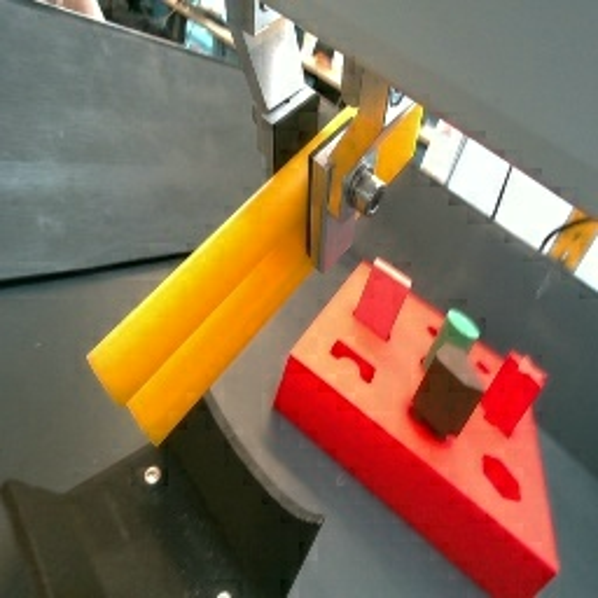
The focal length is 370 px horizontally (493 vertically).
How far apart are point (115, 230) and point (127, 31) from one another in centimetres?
19.1

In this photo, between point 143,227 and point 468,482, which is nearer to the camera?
point 468,482

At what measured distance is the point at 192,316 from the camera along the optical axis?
11.0 centimetres

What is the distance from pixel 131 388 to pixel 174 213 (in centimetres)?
35.7

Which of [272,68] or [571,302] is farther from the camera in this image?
[571,302]

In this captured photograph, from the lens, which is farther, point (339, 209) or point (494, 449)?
point (494, 449)

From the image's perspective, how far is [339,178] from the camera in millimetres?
116

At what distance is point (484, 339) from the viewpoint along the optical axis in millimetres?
517

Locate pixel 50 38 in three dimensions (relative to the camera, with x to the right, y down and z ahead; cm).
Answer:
(-24.3, -19.6, 36.3)

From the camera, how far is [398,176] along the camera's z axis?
1.920 feet

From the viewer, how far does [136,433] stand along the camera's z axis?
0.876ft

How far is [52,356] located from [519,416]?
16.04 inches

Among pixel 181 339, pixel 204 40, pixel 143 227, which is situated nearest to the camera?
pixel 181 339

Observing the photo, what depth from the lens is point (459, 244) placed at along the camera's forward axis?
0.537 metres

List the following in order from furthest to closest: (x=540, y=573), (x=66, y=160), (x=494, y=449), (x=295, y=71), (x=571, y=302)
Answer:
(x=571, y=302) > (x=66, y=160) > (x=494, y=449) > (x=540, y=573) > (x=295, y=71)

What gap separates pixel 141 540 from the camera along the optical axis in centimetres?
21.4

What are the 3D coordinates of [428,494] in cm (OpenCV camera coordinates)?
(10.8, 11.6, 28.7)

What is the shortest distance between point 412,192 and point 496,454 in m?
0.341

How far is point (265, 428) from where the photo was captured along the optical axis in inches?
12.39

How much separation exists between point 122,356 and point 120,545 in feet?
0.500

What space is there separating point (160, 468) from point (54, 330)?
137mm

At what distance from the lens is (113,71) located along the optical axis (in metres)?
0.407

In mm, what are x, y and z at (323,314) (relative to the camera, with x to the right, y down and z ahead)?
(32, 12, 371)
